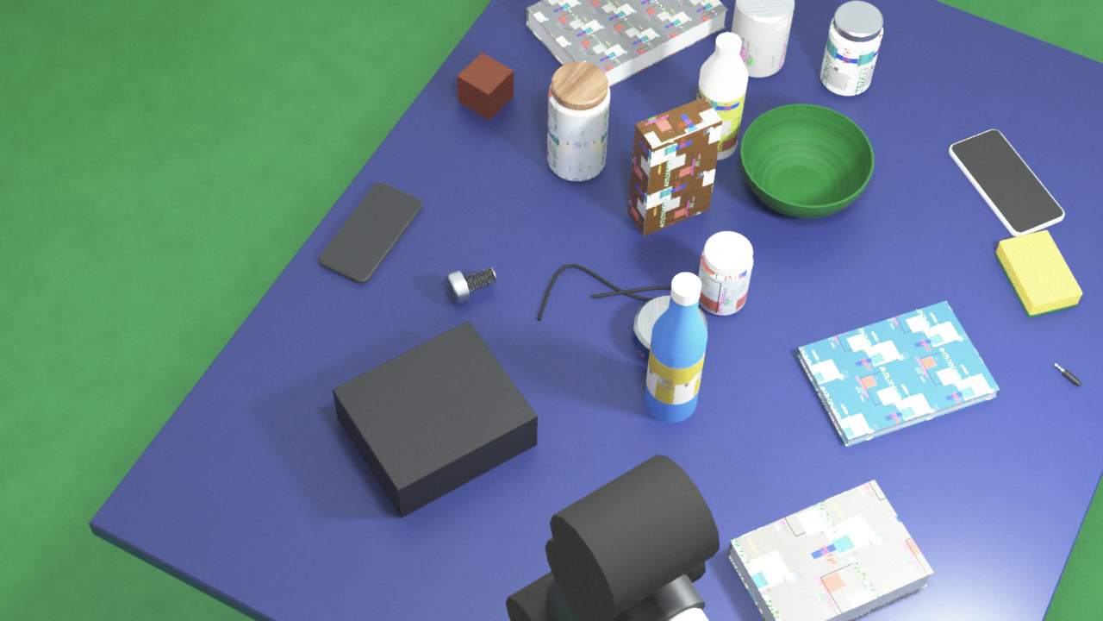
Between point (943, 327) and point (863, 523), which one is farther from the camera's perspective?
point (943, 327)

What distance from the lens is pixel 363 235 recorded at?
207.3 cm

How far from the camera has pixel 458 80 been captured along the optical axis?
2.169 m

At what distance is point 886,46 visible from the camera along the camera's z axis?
227.0 centimetres

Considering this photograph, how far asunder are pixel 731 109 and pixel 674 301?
39.3 cm

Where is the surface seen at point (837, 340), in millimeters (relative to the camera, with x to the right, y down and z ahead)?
(332, 35, 1988)

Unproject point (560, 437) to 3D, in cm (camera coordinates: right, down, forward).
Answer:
(1.0, 14.3, 192.9)

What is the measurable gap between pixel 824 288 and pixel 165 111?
1553 mm

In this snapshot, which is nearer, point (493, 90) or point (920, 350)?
point (920, 350)

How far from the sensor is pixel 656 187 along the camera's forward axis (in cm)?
201.6

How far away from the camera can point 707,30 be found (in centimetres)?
226.8

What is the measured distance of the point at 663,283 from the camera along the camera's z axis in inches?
80.70

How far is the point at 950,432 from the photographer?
1.940 meters

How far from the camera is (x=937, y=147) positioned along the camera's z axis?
7.132 feet

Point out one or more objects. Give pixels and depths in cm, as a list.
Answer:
- jar (578,121): 203.2 cm
- can (763,34): 216.2 cm

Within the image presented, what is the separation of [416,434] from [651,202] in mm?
416

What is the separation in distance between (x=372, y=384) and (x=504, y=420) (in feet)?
0.502

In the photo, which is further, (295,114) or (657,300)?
(295,114)
